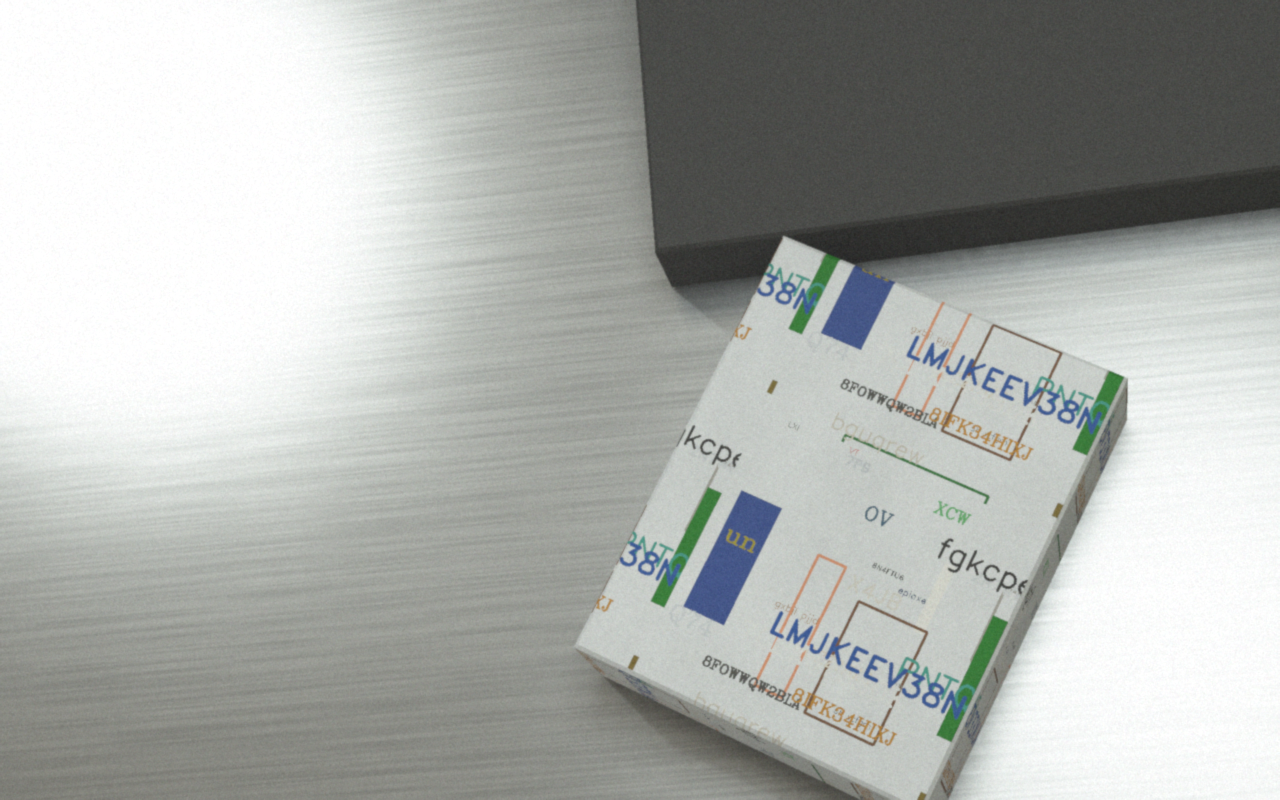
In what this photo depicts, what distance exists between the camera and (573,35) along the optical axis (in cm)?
57.0

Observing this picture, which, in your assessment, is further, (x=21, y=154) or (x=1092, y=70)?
(x=21, y=154)

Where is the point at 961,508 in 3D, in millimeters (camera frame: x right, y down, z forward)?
(64, 21, 490)

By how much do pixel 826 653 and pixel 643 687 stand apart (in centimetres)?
4.1

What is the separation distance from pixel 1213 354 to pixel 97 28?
0.895 feet

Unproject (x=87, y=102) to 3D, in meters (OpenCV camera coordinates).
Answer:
(-0.131, -0.071, 0.588)

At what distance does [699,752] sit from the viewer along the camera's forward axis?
515 millimetres

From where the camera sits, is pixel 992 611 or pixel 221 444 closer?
pixel 992 611

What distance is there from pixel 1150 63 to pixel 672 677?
16.3 centimetres

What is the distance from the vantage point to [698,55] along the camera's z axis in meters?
0.538

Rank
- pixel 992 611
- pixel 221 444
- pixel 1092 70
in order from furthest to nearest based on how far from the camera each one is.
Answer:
pixel 221 444 → pixel 1092 70 → pixel 992 611

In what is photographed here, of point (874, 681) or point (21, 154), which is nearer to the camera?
point (874, 681)

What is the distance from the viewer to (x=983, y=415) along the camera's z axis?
0.494 metres

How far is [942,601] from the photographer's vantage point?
0.485m

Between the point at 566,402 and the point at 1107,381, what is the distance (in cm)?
12.1

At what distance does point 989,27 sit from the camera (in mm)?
527

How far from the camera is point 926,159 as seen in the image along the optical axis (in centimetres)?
52.1

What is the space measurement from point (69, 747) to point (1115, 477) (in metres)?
0.232

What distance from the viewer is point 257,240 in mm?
569

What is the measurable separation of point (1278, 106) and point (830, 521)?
12.7cm

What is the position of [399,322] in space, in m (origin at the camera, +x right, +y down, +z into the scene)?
(-0.054, -0.017, 0.556)

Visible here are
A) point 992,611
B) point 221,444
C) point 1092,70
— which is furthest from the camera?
point 221,444

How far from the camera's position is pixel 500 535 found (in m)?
0.537
